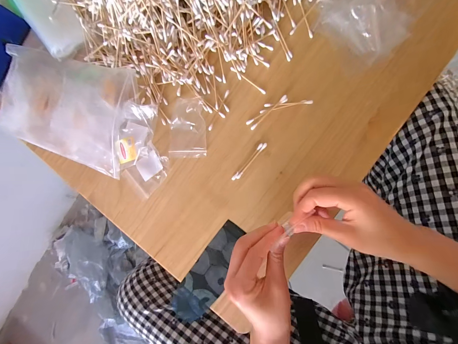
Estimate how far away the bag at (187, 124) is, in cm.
34.9
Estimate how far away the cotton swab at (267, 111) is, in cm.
33.1
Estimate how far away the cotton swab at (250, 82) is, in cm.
34.1
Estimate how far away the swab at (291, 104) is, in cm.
32.6
